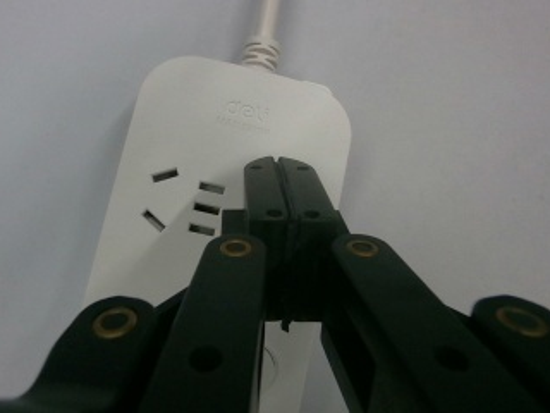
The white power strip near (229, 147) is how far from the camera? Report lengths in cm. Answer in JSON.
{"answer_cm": 11.5}

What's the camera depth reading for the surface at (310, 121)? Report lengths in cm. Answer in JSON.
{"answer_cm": 12.0}

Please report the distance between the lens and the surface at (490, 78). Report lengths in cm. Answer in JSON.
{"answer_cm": 16.4}

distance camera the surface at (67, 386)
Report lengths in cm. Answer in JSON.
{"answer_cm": 4.8}

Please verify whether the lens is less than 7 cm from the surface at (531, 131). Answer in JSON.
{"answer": false}

